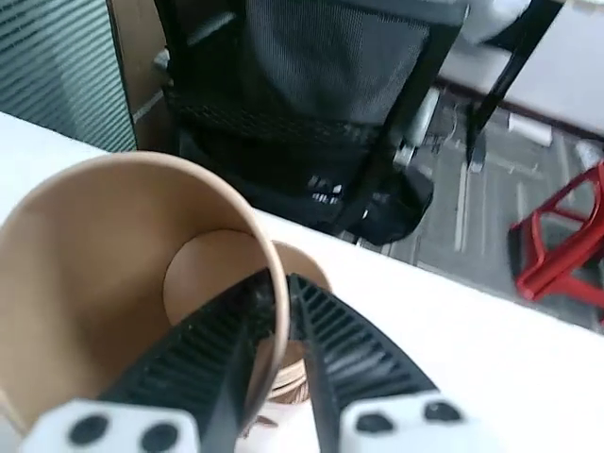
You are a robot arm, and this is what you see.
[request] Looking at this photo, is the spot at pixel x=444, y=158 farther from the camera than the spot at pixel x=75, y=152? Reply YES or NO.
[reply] YES
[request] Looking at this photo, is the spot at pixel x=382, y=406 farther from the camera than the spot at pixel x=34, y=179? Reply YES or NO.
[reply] NO
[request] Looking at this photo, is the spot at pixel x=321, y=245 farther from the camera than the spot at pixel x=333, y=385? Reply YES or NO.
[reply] YES
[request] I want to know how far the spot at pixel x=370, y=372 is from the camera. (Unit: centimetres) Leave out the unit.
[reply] 9.3
